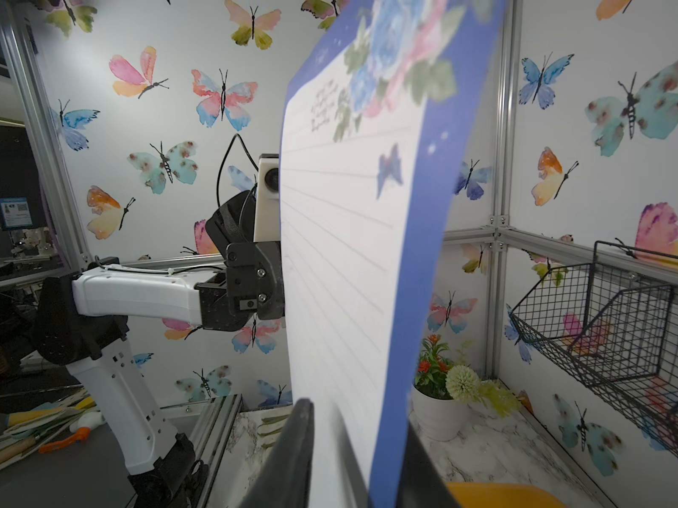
(1) Less than 1.2 m from the camera: is that where pixel (228, 462) is? Format: JSON
Solution: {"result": true}
(2) At what distance from the camera does pixel (607, 315) appear? Give it in meters. Format: JSON
Solution: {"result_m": 0.459}
(3) Pixel (664, 65) and pixel (219, 379): which one is nearer to the camera? Format: JSON
Solution: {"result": "pixel (664, 65)"}
(4) Find which of pixel (499, 245) and pixel (443, 472) lies farther from the camera. Format: JSON
Solution: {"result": "pixel (499, 245)"}
(5) camera to pixel (54, 196) distance pls
Give it in meters. Format: JSON
Solution: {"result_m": 0.607}
(6) how far apart pixel (607, 315) and pixel (54, 196)
Give it in meters. Format: JSON
Solution: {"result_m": 1.073}
(7) From pixel (219, 379), how far is pixel (228, 462)? Give it in meters. Format: JSON
Solution: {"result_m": 0.221}
